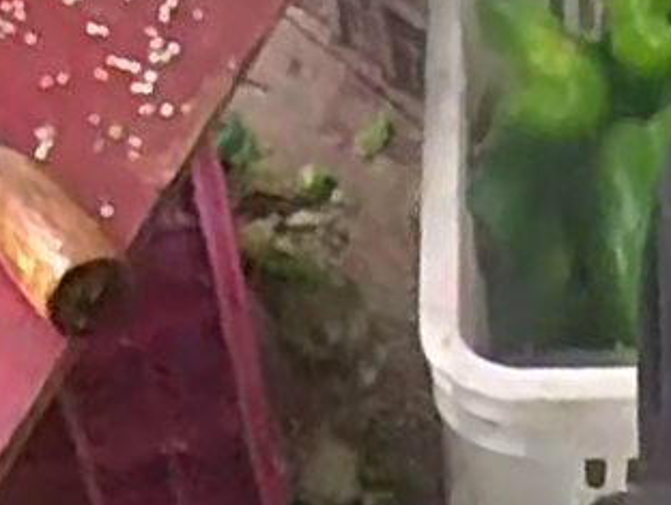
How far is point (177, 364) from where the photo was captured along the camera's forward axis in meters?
0.592

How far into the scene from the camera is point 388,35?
42.19 inches

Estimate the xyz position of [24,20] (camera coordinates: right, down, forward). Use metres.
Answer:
(-0.127, -0.095, 0.625)

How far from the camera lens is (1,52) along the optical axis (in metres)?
0.610

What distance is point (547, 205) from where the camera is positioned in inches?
27.88

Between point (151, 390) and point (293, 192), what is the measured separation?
1.510 feet

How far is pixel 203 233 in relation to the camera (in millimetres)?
562

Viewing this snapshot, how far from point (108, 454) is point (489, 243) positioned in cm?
21.7

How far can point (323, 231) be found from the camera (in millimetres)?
1019

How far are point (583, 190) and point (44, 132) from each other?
25.8 cm

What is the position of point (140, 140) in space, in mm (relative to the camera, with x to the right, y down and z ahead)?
(-72, -41, 562)

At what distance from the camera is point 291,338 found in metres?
0.935

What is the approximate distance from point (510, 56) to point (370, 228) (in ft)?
1.102

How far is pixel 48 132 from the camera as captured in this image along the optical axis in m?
0.569

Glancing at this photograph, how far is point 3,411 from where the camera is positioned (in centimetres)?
46.9

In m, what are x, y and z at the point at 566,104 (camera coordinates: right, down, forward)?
(0.106, -0.068, 0.693)
